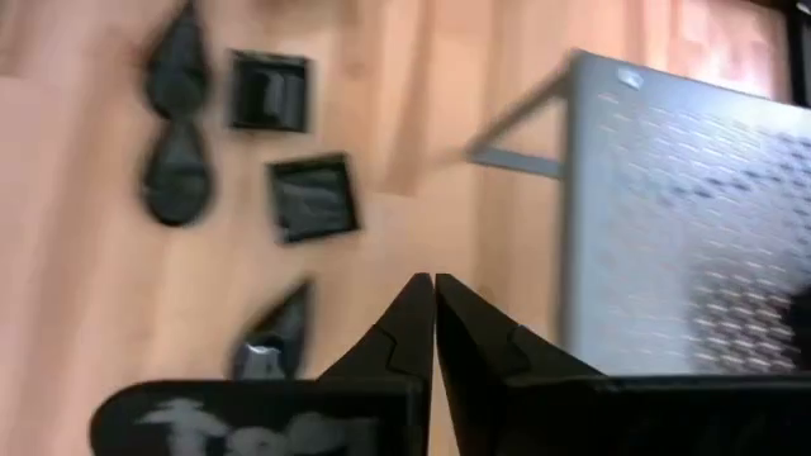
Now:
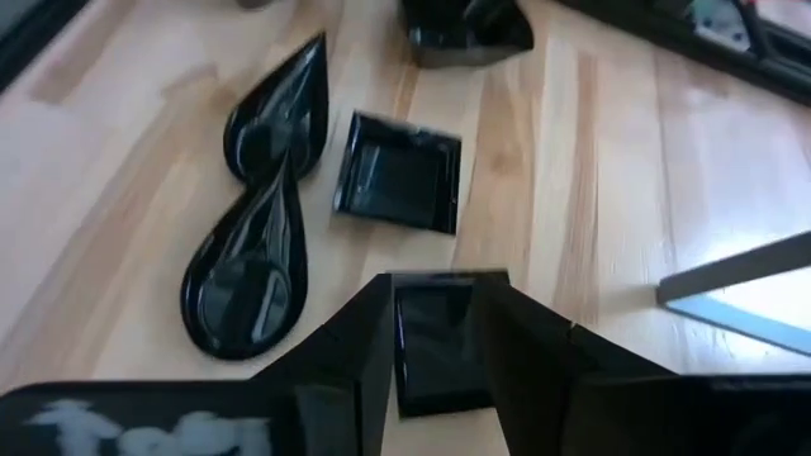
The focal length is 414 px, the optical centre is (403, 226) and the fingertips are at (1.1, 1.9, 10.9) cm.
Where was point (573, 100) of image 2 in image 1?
[415, 4]
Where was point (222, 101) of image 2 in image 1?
[130, 54]
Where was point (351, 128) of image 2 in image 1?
[230, 62]
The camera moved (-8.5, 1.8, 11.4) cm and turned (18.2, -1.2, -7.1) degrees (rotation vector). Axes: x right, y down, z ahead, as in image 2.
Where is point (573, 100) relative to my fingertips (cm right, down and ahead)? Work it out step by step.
In image 1: (415, 4)
Lens distortion: small
Corrected for the turn = (415, 4) rotated by (-18.2, 1.2, 7.1) degrees = (439, 156)
Shift in x = 439 - 573 = -134 px
Pixels from centre = 439 - 403 = 36 px
Depth = (focal length · move right - pixels from centre · move ahead) / shift = (414 · (-8.5) - 36 · 11.4) / (-134) = (-3519 - 410.4) / (-134) = -3929.4 / (-134) = 29.3 cm
Right of the camera ≈ 12.2 cm
Down from the camera ≈ -9.0 cm
From the fingertips = (right, down, depth) - fingertips = (12.2, -9.0, 29.3) - (1.1, 1.9, 10.9) = (11.1, -10.9, 18.4) cm
Between the fingers? no
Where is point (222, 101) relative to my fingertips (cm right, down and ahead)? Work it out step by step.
In image 1: (130, 54)
Lens distortion: small
Corrected for the turn = (130, 54) rotated by (-18.2, 1.2, 7.1) degrees = (178, 167)
Shift in y = 167 - 101 = 66 px
Pixels from centre = 167 - 226 = -59 px
Depth = (focal length · move down - pixels from centre · move ahead) / shift = (414 · 1.8 - (-59) · 11.4) / 66 = (745.2 - (-672.6)) / 66 = 1417.8 / 66 = 21.5 cm
Right of the camera = (x - centre x) · depth / focal length = (222 - 403) · 21.5 / 414 = -9.4 cm
Down from the camera = (y - centre y) · depth / focal length = (101 - 226) · 21.5 / 414 = -6.5 cm
From the fingertips = (right, down, depth) - fingertips = (-9.4, -6.5, 21.5) - (1.1, 1.9, 10.9) = (-10.5, -8.4, 10.6) cm
Between the fingers? no
